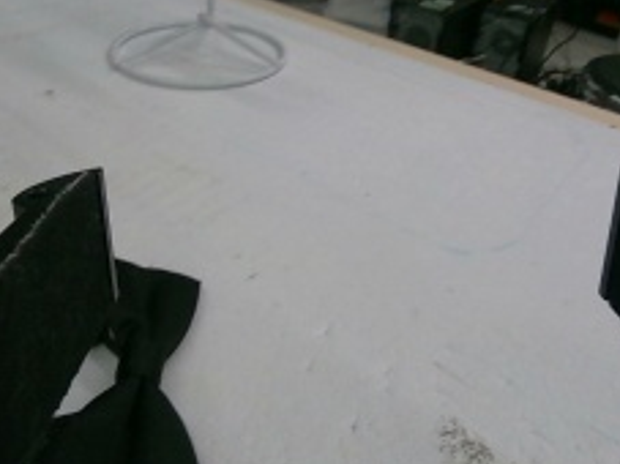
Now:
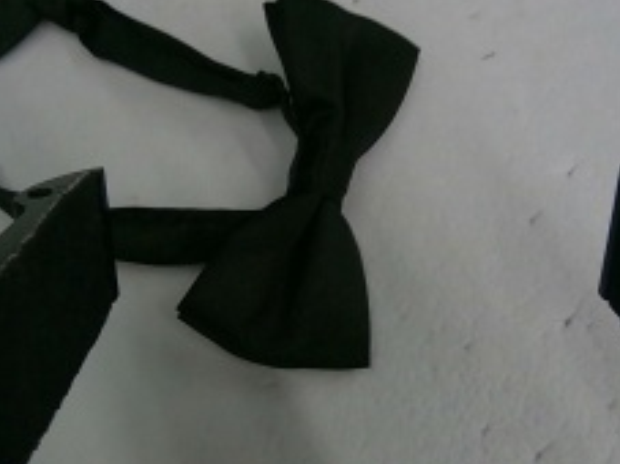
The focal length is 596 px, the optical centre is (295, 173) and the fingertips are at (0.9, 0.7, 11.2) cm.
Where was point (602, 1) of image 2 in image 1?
[319, 229]
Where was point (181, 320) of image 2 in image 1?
out of view
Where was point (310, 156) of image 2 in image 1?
[127, 355]
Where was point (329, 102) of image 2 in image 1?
[137, 320]
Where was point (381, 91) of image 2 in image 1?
[176, 309]
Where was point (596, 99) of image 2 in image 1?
[332, 284]
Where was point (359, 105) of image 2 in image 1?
[160, 319]
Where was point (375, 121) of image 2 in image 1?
[175, 328]
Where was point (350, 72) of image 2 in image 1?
[151, 300]
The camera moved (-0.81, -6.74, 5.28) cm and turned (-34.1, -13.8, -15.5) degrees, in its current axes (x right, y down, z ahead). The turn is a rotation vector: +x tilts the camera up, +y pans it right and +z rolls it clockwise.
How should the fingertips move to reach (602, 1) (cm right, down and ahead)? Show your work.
Match in image 1: (319, 229)
Lens distortion: small
Corrected for the turn = (319, 229) rotated by (34.1, 13.8, 15.5) degrees = (519, -128)
Shift in y = -128 − 1 = -129 px
Pixels from centre = -128 − 173 = -301 px
Depth = (focal length × move down − pixels from centre × move ahead) / shift = (596 × (-6.74) − (-301) × 5.28) / (-129) = (-4017.04 − (-1589.28)) / (-129) = -2427.76 / (-129) = 18.8 cm
Right of the camera = (x − centre x) × depth / focal length = (602 − 295) × 18.8 / 596 = 9.7 cm
Down from the camera = (y − centre y) × depth / focal length = (1 − 173) × 18.8 / 596 = -5.4 cm
Offset = (right, down, depth) − fingertips = (9.7, -5.4, 18.8) − (0.9, 0.7, 11.2) = (8.8, -6.1, 7.6) cm
Would the fingertips close on that exact spot? no
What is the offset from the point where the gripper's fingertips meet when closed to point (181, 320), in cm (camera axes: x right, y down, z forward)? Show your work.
Match in image 1: out of view, so can't triangulate
Depth by eye ≈ 13.8 cm
Right of the camera = (x − centre x) × depth / focal length = (181 − 295) × 13.8 / 596 = -2.6 cm
Down from the camera = (y − centre y) × depth / focal length = (320 − 173) × 13.8 / 596 = 3.4 cm
Offset = (right, down, depth) − fingertips = (-2.6, 3.4, 13.8) − (0.9, 0.7, 11.2) = (-3.5, 2.7, 2.6) cm
Would the fingertips close on that exact spot? no
